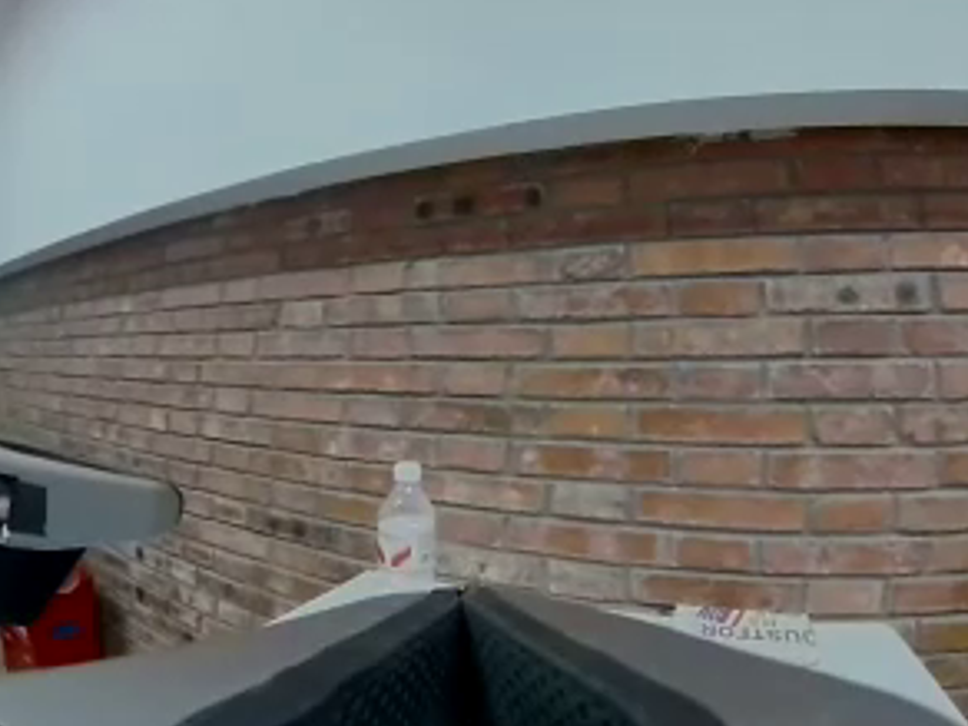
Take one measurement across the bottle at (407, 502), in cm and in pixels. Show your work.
True size ≈ 13.1 cm
Edge pixels: (407, 462), (407, 571)
Apparent size = 571 − 462 = 109 px
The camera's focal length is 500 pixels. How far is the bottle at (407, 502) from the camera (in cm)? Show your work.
Depth = focal length × true size ÷ apparent size = 500 × 13.1 ÷ 109 = 60.1 cm
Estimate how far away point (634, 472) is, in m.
0.678
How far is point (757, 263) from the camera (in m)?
0.634
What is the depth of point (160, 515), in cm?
18.5
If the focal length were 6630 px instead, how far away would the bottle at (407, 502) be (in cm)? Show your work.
Depth = focal length × true size ÷ apparent size = 6630 × 13.1 ÷ 109 = 796.8 cm
